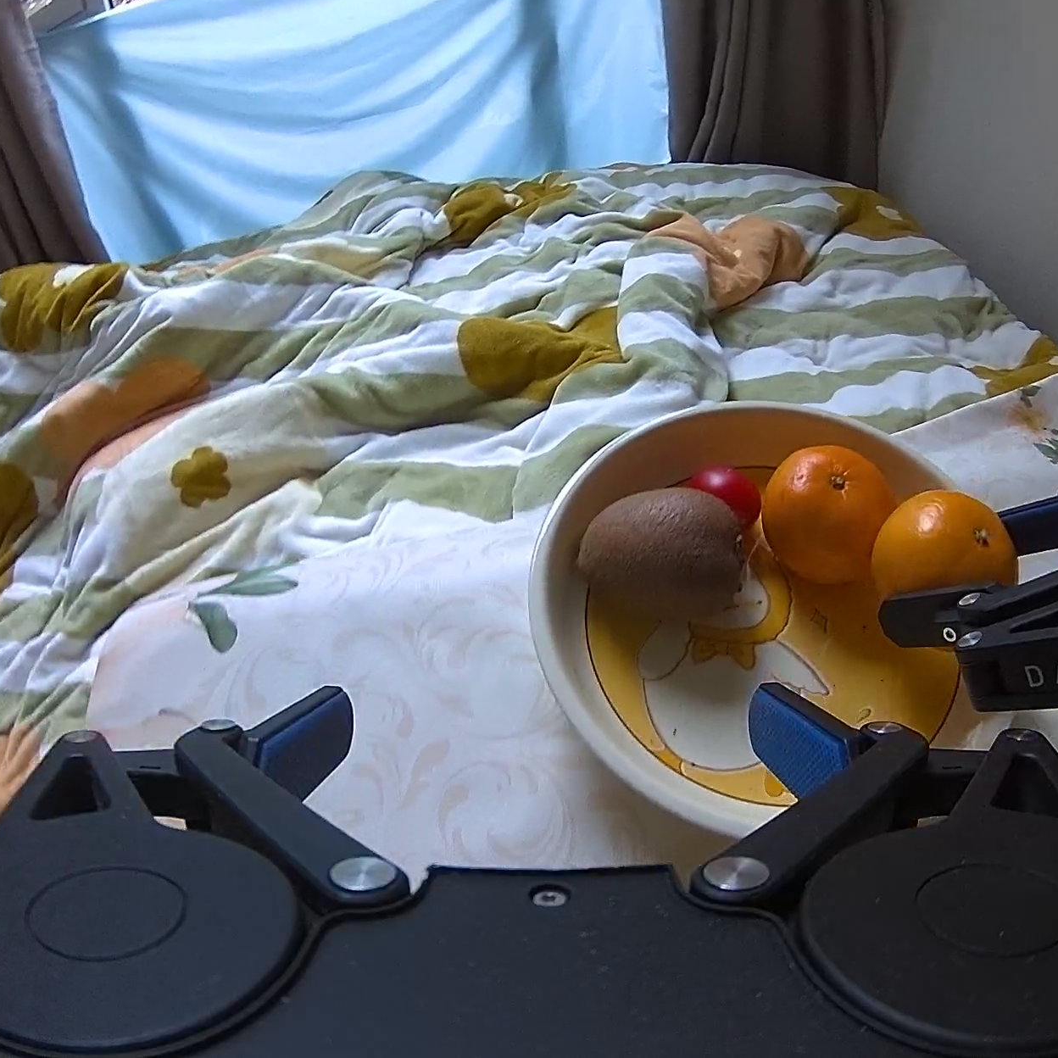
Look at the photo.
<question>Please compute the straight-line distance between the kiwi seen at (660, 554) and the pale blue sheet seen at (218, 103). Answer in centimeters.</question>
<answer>Roughly 138.7 centimeters in a straight line.</answer>
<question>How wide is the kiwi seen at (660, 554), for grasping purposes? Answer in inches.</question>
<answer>About 2.4 inches.</answer>
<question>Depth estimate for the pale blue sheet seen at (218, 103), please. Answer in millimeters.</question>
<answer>About 941 millimeters.</answer>
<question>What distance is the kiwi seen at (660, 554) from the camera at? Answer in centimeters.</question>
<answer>22.6 centimeters, roughly.</answer>
